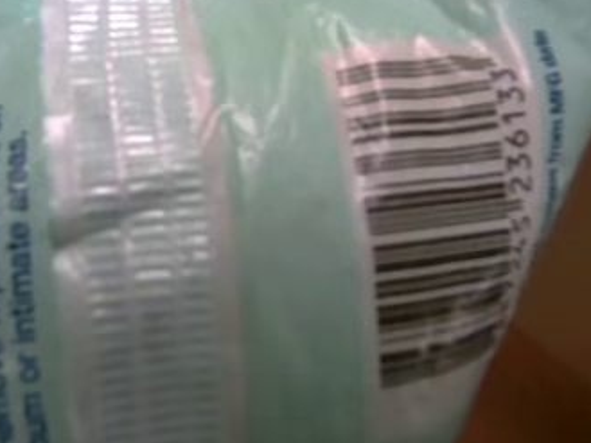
**From where this photo was taken, how far away is pixel <293, 196> in cm?**
Around 6.6 centimeters.

**Do you think pixel <509, 338> or pixel <396, 90> is closer to the camera?**
Pixel <396, 90> is in front.

**Range to pixel <449, 144> in cm?**
Somewhere near 7.0 centimeters.

